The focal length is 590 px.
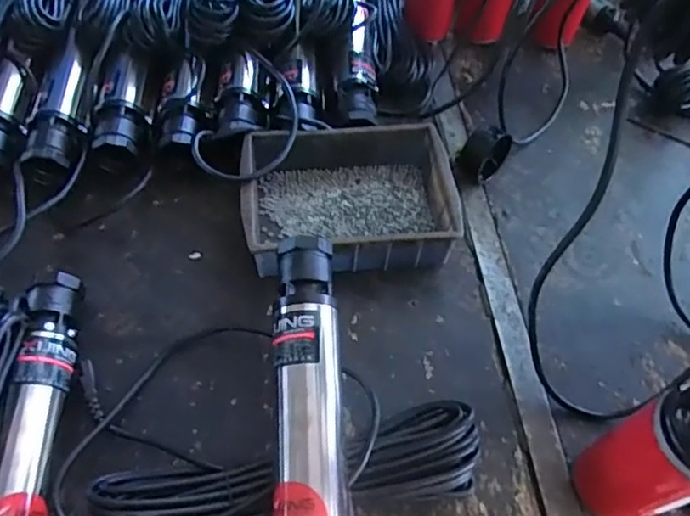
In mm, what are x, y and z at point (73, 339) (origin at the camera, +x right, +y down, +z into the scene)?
(-279, 83, 603)

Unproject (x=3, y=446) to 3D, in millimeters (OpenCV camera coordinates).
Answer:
(-301, 167, 517)

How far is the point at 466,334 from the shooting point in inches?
26.43

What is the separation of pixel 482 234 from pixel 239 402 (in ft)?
1.190

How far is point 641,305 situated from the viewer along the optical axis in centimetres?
71.0

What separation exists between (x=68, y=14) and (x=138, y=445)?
612 mm

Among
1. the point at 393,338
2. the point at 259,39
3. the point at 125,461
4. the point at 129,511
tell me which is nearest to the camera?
the point at 129,511

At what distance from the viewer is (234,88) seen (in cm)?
78.7

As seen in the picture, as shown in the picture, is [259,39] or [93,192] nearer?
[93,192]

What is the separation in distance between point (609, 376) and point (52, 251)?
659mm

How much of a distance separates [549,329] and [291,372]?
1.073 ft

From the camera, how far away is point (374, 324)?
2.203 ft

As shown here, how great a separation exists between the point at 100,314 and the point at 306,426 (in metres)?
0.299

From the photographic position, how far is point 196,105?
0.778 metres

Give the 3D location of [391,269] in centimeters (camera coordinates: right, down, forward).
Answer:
(5.6, 1.4, 70.5)

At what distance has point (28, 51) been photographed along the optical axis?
0.824m

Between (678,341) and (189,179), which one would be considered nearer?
(678,341)

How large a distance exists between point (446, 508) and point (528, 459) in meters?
0.100

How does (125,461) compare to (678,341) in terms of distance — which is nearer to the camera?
(125,461)

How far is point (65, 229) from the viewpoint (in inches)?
28.16

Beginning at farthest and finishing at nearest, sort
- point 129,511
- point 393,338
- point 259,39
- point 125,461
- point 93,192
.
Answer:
point 259,39, point 93,192, point 393,338, point 125,461, point 129,511

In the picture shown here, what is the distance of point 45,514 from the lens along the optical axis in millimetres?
510

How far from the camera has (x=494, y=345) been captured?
0.664 metres
